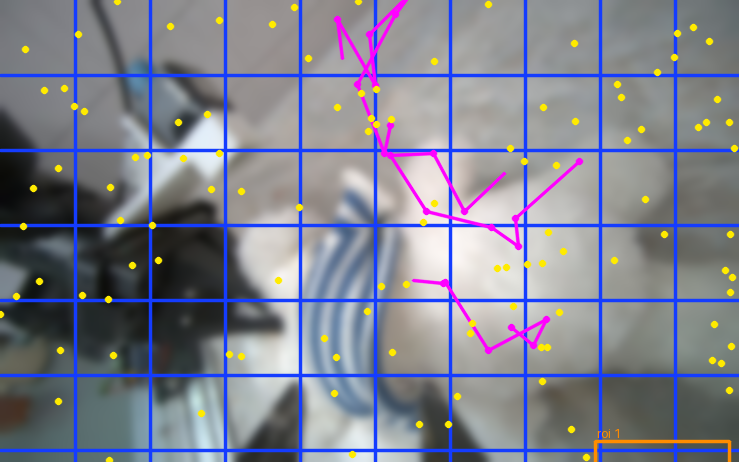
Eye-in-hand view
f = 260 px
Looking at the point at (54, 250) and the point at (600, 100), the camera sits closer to the point at (54, 250).
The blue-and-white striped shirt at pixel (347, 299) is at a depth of 5.2in.
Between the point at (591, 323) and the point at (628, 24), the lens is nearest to the point at (591, 323).
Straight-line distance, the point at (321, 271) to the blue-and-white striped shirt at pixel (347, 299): 0.8in.
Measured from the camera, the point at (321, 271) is 5.5in away.
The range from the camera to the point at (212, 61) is 19.1in.
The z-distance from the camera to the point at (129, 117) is 4.8in.
